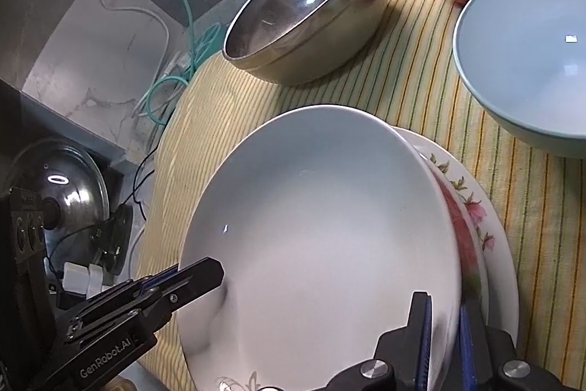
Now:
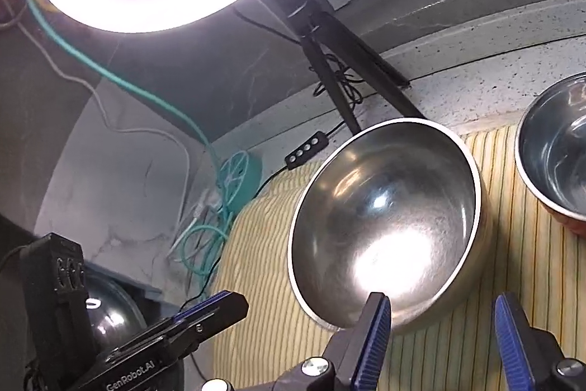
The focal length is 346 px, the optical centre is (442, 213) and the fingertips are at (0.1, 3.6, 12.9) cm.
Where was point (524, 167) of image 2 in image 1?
out of view
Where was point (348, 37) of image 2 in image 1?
out of view
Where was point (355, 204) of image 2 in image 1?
[292, 0]
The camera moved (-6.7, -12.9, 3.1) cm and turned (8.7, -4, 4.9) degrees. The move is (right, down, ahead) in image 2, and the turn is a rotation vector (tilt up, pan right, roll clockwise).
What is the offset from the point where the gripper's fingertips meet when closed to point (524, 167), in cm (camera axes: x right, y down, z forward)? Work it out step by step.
Match in image 1: out of view, so can't triangulate
Depth by eye ≈ 19.1 cm
Right of the camera ≈ 4.7 cm
Down from the camera ≈ -2.6 cm
From the fingertips = (right, down, depth) - fingertips = (4.7, -2.6, 19.1) - (0.1, 3.6, 12.9) = (4.6, -6.2, 6.2) cm
Between the fingers? no
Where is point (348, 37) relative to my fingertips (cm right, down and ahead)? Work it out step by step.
Match in image 1: out of view, so can't triangulate
Depth by eye ≈ 27.6 cm
Right of the camera ≈ -8.5 cm
Down from the camera ≈ -15.8 cm
From the fingertips = (right, down, depth) - fingertips = (-8.5, -15.8, 27.6) - (0.1, 3.6, 12.9) = (-8.6, -19.4, 14.7) cm
Between the fingers? no
